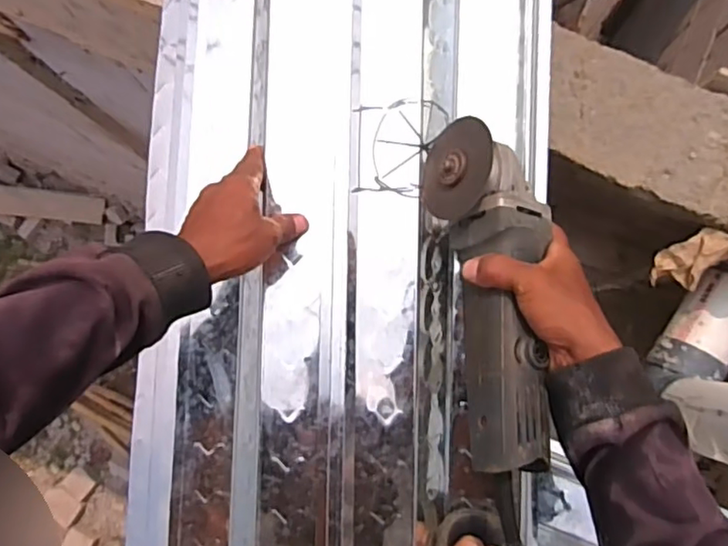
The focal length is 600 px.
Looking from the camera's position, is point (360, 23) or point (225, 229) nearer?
point (225, 229)

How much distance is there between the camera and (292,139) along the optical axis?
54.2 centimetres

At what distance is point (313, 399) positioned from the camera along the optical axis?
0.52 m

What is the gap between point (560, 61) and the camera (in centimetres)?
64.9

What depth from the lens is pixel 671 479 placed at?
1.251 feet

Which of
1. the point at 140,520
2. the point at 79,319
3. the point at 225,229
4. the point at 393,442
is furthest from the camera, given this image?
the point at 140,520

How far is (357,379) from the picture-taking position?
1.712 feet

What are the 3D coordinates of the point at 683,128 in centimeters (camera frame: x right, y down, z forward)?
(33.9, -15.3, 64.3)

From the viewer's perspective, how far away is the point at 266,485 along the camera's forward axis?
515 mm

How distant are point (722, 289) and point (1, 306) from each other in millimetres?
718

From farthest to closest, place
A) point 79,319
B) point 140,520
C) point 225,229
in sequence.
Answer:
point 140,520, point 225,229, point 79,319

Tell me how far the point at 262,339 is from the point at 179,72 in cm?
28.6

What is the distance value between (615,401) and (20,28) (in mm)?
1038

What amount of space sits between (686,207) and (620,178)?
0.07 metres

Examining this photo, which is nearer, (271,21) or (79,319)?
(79,319)

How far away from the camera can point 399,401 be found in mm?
515

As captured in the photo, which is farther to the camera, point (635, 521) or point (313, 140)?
point (313, 140)

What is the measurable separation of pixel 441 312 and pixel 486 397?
138 mm

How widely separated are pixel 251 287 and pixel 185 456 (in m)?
0.18

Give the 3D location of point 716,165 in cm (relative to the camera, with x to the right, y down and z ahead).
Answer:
(37.0, -11.3, 63.6)

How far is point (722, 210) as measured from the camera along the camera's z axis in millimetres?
631

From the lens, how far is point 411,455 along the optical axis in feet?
1.68

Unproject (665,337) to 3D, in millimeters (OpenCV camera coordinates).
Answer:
(356, 77, 712)
